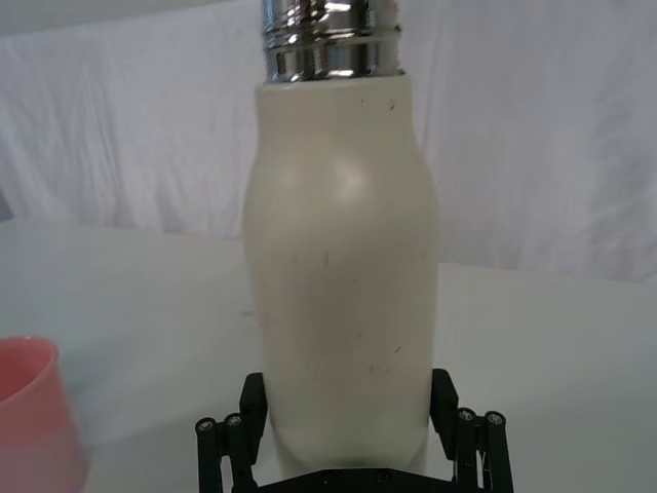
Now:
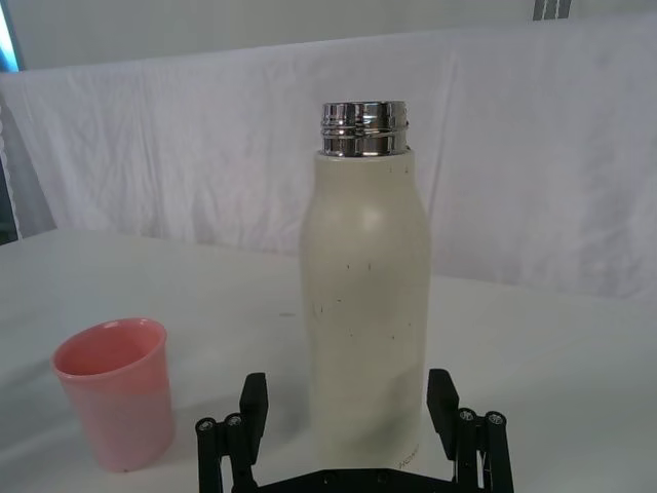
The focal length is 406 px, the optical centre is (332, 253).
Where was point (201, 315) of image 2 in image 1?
[151, 316]
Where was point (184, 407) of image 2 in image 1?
[113, 439]
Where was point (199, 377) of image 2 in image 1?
[135, 396]
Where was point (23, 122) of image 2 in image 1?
out of view
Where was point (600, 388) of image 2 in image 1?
[628, 399]
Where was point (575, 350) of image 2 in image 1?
[592, 349]
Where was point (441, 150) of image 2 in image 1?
[429, 116]
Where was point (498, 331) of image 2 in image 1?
[499, 326]
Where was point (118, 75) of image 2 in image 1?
[62, 43]
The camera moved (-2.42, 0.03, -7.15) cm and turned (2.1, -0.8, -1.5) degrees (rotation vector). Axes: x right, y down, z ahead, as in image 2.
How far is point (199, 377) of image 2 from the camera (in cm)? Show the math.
Same point in image 1: (135, 396)
Lens distortion: small
Without the rotation = (135, 396) rotated by (-2.1, 0.8, 1.5) degrees = (135, 407)
Disparity in x = 135 − 199 = -64 px
Pixels from centre = 135 − 332 = -197 px
Depth = (focal length × move right − pixels from centre × move ahead) ÷ disparity = (406 × (-2.42) − (-197) × (-7.15)) ÷ (-64) = (-982.52 − 1408.55) ÷ (-64) = -2391.07 ÷ (-64) = 37.4 cm
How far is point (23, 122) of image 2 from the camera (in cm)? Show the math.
Same point in image 1: out of view, so can't triangulate
Estimated depth ≈ 87.7 cm
